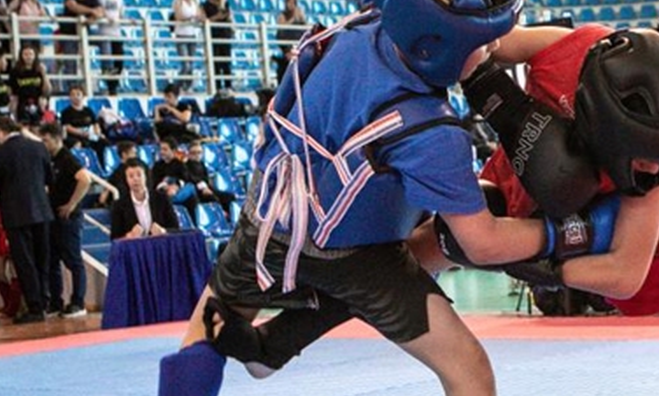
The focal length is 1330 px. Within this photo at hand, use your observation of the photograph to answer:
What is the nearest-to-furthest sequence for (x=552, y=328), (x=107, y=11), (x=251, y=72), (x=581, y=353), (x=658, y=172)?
1. (x=658, y=172)
2. (x=581, y=353)
3. (x=552, y=328)
4. (x=107, y=11)
5. (x=251, y=72)

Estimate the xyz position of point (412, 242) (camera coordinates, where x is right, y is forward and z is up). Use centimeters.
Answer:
(18, 290, -10)

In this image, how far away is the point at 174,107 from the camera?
48.3 ft

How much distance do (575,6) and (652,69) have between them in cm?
2367

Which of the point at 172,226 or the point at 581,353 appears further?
the point at 172,226

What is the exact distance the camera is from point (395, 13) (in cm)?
250

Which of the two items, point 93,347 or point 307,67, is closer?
point 307,67

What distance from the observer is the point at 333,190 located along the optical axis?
2628 millimetres

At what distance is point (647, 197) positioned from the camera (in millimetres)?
2569

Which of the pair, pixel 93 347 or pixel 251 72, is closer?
pixel 93 347

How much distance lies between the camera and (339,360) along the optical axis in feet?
23.7

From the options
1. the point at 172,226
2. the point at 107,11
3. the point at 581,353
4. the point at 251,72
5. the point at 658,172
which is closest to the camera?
the point at 658,172

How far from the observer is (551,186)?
2.53m

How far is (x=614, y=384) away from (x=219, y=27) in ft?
43.8

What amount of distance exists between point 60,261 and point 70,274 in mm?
412

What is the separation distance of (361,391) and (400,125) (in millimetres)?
3451

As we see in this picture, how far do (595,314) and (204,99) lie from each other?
8.98m

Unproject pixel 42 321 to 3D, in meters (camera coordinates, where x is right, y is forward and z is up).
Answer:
(-2.54, 11.77, -1.10)

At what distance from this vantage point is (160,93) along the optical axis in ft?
56.2

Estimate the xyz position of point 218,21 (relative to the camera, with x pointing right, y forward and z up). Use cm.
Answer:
(-144, 1739, 228)

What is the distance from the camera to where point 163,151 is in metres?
12.8

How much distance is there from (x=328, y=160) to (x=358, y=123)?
0.11m

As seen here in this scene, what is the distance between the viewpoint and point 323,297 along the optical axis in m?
2.83
